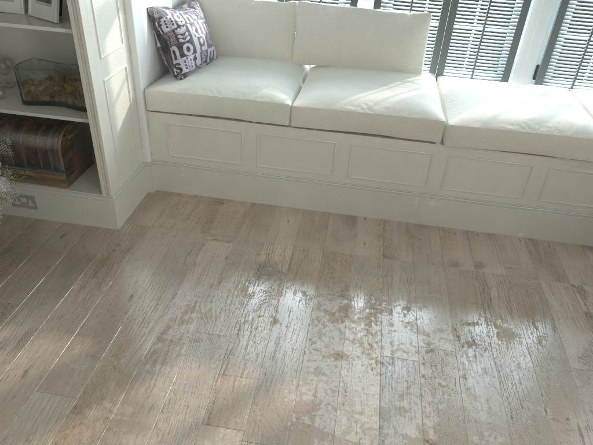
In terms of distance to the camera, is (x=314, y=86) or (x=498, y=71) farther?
(x=498, y=71)

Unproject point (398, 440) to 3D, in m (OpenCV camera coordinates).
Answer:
(0.35, 0.74, 1.75)

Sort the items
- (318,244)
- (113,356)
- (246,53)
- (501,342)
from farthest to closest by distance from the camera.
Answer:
(246,53) → (318,244) → (501,342) → (113,356)

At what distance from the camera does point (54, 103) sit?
251 cm

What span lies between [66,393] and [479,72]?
2.77 m

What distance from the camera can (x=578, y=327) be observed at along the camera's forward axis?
226cm

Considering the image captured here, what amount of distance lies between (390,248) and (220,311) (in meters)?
0.96

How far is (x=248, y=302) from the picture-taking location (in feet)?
7.47

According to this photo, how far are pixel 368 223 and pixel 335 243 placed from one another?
283 mm

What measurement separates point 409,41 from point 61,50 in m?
1.88

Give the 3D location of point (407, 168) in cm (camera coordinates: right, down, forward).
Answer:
(59, -29, 271)

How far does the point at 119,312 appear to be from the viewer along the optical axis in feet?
7.16

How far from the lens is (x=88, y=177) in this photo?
2.71 meters

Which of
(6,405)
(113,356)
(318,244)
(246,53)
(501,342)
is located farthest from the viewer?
(246,53)

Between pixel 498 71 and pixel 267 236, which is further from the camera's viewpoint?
pixel 498 71

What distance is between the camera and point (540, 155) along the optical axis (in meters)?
2.57

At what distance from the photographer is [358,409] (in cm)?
185

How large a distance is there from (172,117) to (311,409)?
66.9 inches

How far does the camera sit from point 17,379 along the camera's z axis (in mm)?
1873

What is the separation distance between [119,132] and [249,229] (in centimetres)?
82

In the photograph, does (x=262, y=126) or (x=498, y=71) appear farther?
(x=498, y=71)

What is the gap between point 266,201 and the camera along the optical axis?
295cm

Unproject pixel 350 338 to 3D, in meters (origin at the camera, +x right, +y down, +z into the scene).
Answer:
(0.22, 0.48, 2.13)
